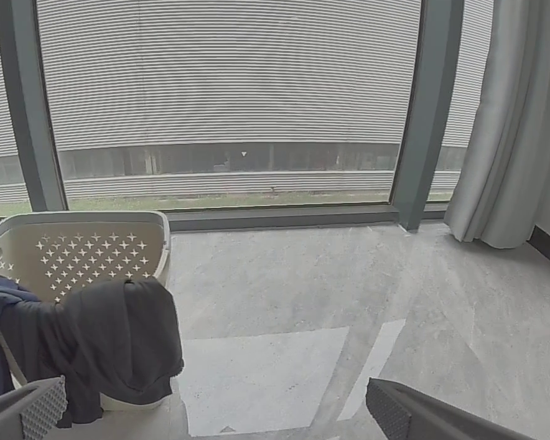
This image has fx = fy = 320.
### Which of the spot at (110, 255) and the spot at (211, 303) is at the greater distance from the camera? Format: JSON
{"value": "spot at (211, 303)"}

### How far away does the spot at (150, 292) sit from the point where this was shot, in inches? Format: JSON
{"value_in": 16.4}

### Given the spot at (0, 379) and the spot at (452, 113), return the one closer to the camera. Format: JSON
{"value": "spot at (0, 379)"}

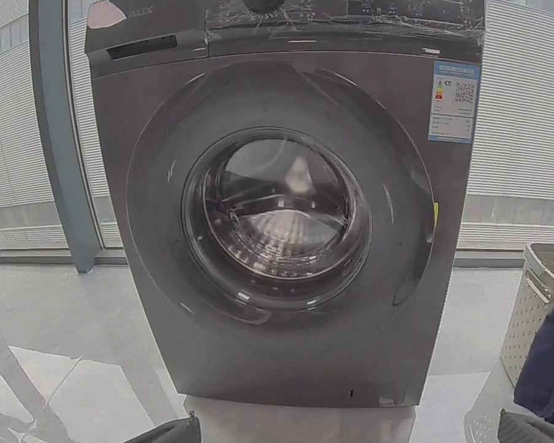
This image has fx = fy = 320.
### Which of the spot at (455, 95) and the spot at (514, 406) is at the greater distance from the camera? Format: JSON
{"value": "spot at (514, 406)"}

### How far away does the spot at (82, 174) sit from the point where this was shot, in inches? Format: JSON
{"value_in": 55.5}

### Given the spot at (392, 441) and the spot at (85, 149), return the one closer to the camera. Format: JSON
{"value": "spot at (392, 441)"}

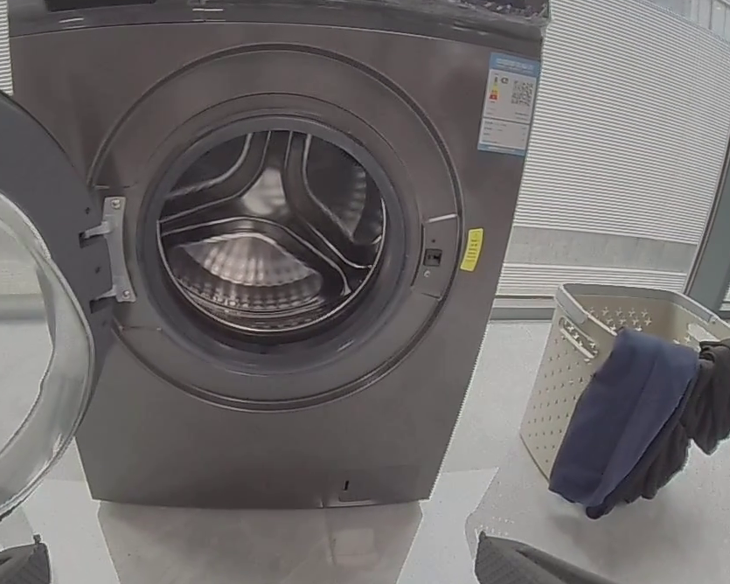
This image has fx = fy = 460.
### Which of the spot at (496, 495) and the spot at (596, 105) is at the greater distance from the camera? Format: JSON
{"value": "spot at (596, 105)"}

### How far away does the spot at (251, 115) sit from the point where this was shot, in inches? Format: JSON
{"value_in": 17.9}

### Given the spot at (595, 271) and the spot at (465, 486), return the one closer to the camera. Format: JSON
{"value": "spot at (465, 486)"}

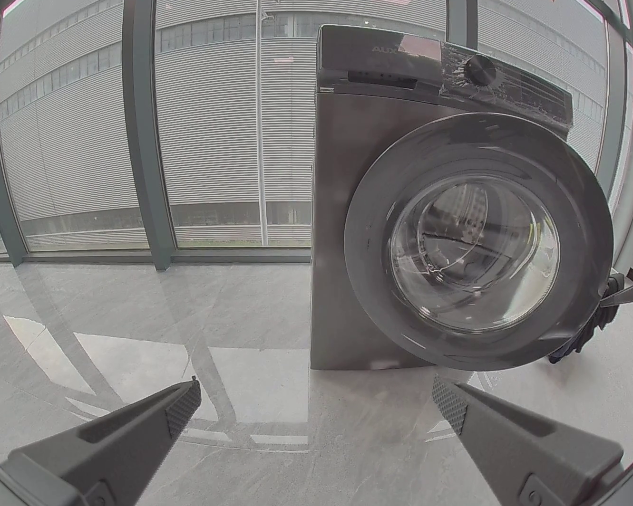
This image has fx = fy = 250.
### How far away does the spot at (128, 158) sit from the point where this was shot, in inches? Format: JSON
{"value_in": 41.2}

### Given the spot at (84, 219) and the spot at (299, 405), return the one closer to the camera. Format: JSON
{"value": "spot at (299, 405)"}

